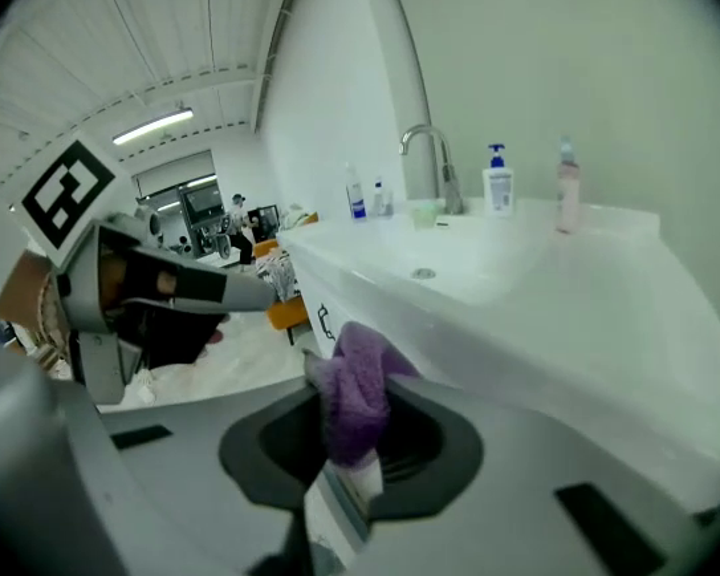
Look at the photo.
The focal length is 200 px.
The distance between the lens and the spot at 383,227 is 71 cm.
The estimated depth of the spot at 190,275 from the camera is 10 cm.
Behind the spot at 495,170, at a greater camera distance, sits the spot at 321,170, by 97 cm.
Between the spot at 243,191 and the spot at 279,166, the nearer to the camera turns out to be the spot at 279,166.
